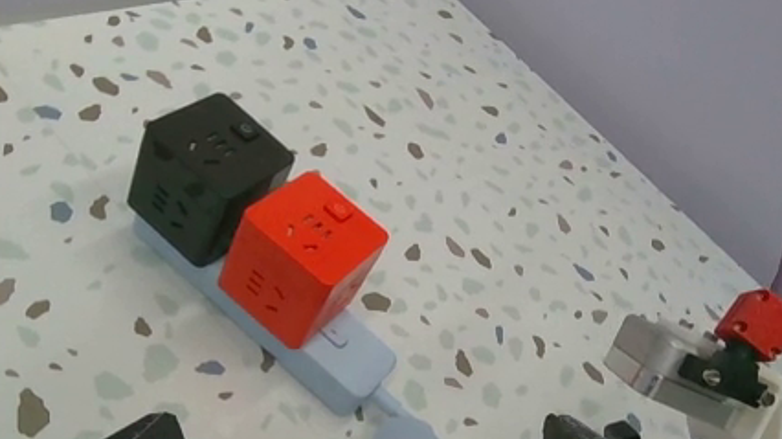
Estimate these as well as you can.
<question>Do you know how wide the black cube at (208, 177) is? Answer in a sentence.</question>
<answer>Width-wise, the black cube at (208, 177) comes in at 81 mm.</answer>
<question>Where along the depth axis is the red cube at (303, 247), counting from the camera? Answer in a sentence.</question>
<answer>In camera coordinates, the red cube at (303, 247) has a depth of 356 mm.</answer>
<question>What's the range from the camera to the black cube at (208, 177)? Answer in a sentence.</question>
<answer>Relative to the camera, the black cube at (208, 177) sits at a depth of 355 mm.</answer>
